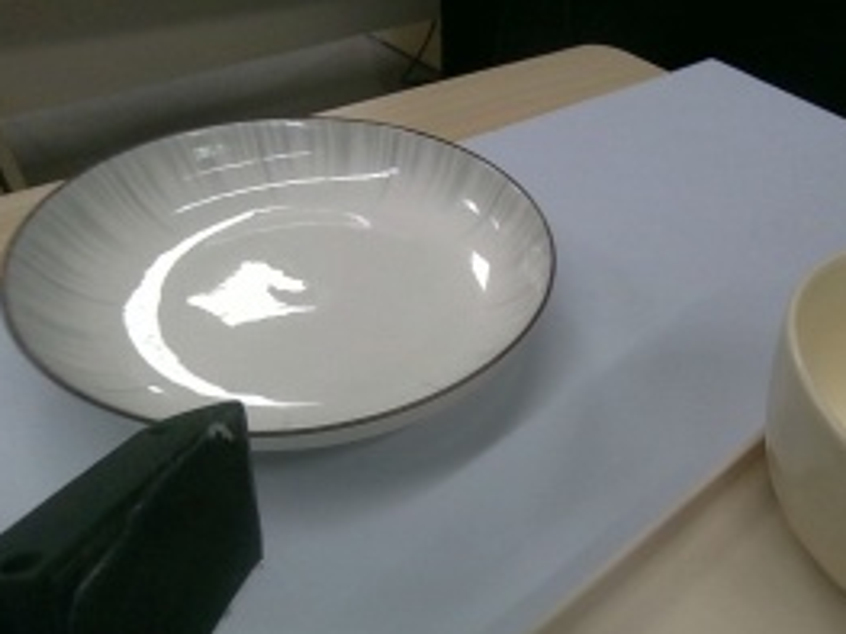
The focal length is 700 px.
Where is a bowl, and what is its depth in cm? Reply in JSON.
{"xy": [287, 265], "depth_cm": 27.2}
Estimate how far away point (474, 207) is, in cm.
28.7
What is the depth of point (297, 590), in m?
0.186
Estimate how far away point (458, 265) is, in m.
0.277
